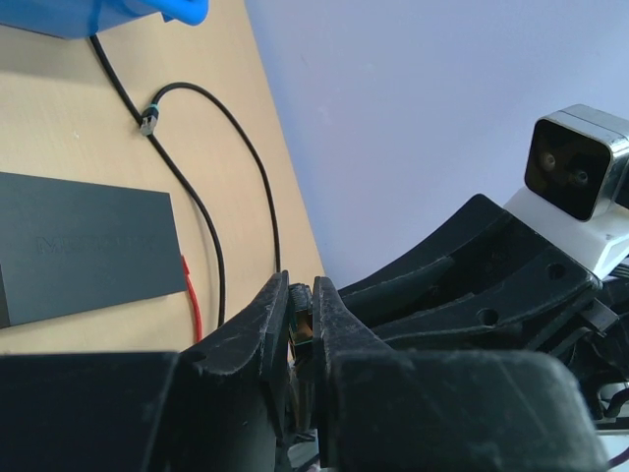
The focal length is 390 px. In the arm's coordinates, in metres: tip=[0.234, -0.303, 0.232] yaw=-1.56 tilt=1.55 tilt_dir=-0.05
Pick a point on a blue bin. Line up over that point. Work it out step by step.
Blue bin: pixel (64, 19)
Where the gripper would land: left of the image
Error right in the image ≈ -0.075 m, after correcting for the viewing angle (in raw pixels, the point is right of the landing spot)
Error up in the image ≈ 0.239 m
Image right, in the arm's axes = (cos(yaw), sin(yaw)) = (cos(-1.56), sin(-1.56)) = (0.011, -1.000)
Image up, in the arm's axes = (-sin(yaw), cos(yaw)) = (1.000, 0.011)
Move = error right * image right + error up * image up = -0.075 * (0.011, -1.000) + 0.239 * (1.000, 0.011) = (0.238, 0.078) m
Target = tip + move = (0.234, -0.303) + (0.238, 0.078) = (0.472, -0.225) m
Length of the move = sqrt(0.238^2 + 0.078^2) = 0.250 m
Lined up before the move (within 0.02 m)? 0.250 >= 0.02, so no
